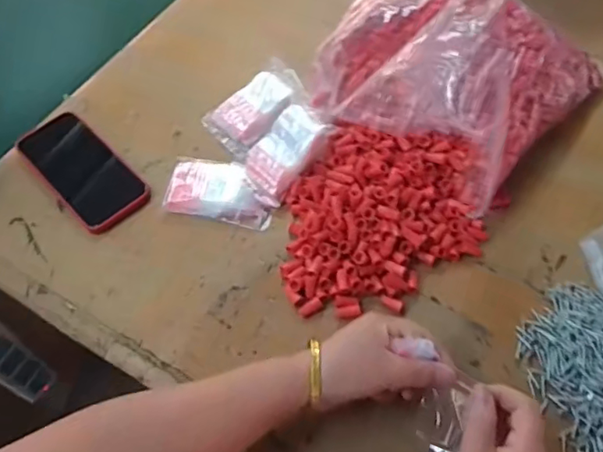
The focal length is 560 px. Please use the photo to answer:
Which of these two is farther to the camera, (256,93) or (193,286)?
(256,93)

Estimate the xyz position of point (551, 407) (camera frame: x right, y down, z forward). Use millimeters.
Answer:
(217, 158, 492)

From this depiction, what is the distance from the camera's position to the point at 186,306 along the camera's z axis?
54.6 centimetres

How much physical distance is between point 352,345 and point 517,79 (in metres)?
0.360

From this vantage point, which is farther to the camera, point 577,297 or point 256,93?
point 256,93

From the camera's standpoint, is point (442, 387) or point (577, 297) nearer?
point (442, 387)

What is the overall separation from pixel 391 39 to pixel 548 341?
14.19 inches

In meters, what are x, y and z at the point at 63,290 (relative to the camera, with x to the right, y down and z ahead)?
(-0.241, 0.065, 0.564)

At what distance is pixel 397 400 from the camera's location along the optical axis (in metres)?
0.467

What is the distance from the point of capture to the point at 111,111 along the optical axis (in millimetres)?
684

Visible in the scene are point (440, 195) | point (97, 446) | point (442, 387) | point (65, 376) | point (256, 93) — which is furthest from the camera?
point (65, 376)

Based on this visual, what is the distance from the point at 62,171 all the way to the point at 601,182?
24.13 inches

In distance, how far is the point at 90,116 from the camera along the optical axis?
2.215 ft

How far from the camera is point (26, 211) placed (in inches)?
24.06

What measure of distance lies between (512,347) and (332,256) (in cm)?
18.7

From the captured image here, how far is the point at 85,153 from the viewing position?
0.645m

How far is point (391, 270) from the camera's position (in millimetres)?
544

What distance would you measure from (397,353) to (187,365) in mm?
197

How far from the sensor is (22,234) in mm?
599

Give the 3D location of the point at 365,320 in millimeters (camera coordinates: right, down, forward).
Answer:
(54, 79, 471)

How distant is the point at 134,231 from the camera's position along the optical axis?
0.598 meters

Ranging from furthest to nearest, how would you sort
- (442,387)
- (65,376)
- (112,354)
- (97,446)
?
(65,376) > (112,354) > (442,387) > (97,446)

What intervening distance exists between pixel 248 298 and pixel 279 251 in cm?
6.1
